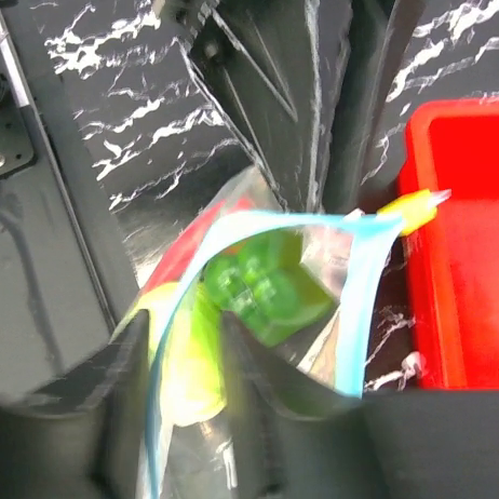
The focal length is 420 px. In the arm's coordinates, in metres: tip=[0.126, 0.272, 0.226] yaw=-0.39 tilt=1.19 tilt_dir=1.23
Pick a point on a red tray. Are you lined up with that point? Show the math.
Red tray: pixel (468, 146)
Where the gripper would land if lowered straight down: (210, 353)
Error right in the image ≈ 0.203 m
Error up in the image ≈ 0.159 m
Image right, in the arm's axes = (cos(yaw), sin(yaw)) = (cos(-0.39), sin(-0.39)) = (0.925, -0.380)
Image up, in the arm's axes = (-sin(yaw), cos(yaw)) = (0.380, 0.925)
Move = error right × image right + error up × image up = 0.203 × (0.925, -0.380) + 0.159 × (0.380, 0.925) = (0.248, 0.070) m
Target = tip + move = (0.126, 0.272) + (0.248, 0.070) = (0.374, 0.342) m
Length of the move = √(0.248² + 0.070²) = 0.258 m
Lined up (within 0.02 m)? 0.258 ≥ 0.02, so no
